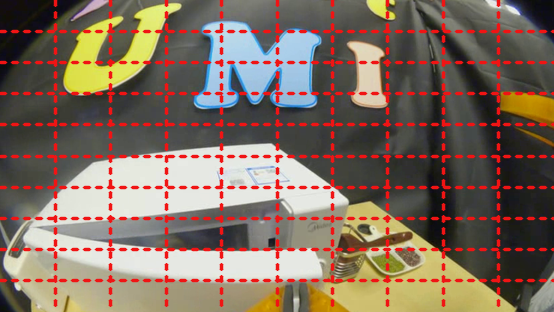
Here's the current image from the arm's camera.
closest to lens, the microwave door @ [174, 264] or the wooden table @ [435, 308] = The microwave door.
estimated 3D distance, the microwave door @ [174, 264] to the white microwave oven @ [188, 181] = 6.6 in.
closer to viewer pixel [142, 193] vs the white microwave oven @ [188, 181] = Pixel [142, 193].
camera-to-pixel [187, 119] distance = 20.9 in.
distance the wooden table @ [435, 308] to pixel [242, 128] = 28.5 in.
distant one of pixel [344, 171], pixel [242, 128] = Pixel [344, 171].
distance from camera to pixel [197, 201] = 8.6 in.
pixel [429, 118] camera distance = 29.4 in.
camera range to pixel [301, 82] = 23.8 in.
